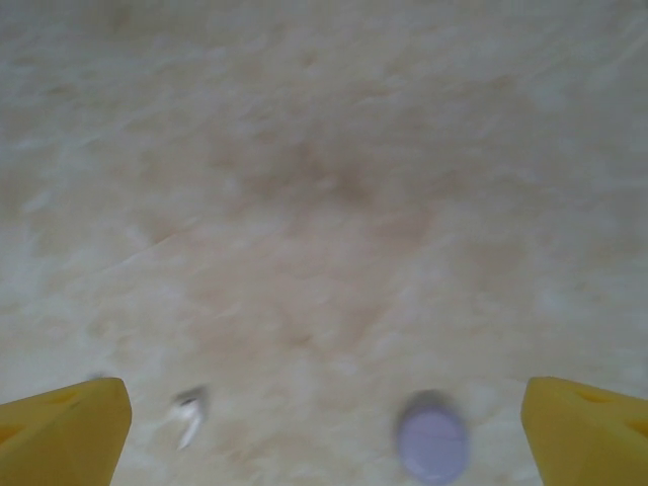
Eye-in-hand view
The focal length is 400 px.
distance camera to the spot at (228, 444)	27.4 centimeters
camera range to the white earbud at (189, 415)	26.7 centimeters
the spot at (353, 407) camera depth	28.5 centimeters
